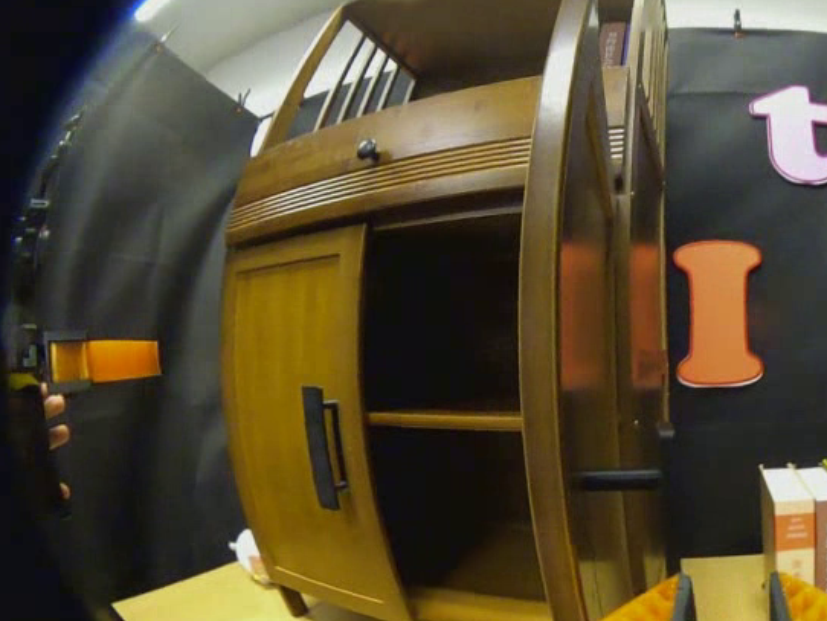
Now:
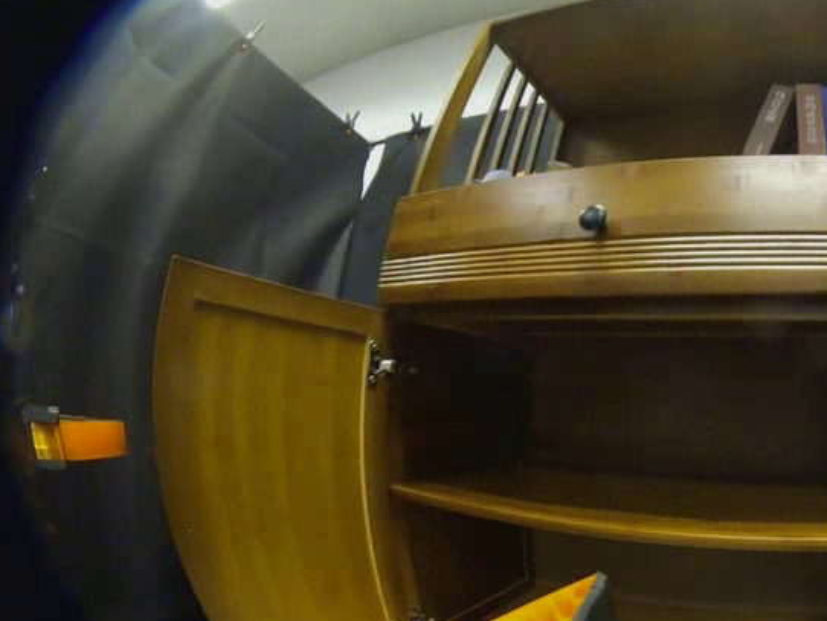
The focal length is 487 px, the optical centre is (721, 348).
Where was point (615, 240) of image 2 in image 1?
[385, 165]
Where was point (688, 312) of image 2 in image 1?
[432, 217]
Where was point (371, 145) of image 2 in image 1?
[260, 119]
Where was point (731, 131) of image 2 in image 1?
hidden
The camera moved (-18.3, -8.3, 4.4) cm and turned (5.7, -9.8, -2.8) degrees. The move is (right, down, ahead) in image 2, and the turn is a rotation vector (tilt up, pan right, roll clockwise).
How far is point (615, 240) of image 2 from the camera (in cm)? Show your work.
Same point in image 1: (385, 165)
Lens distortion: too large to triangulate
Estimated depth: about 43.5 cm
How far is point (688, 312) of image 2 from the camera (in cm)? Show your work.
Same point in image 1: (432, 217)
Lens distortion: too large to triangulate
Estimated depth: about 43.2 cm
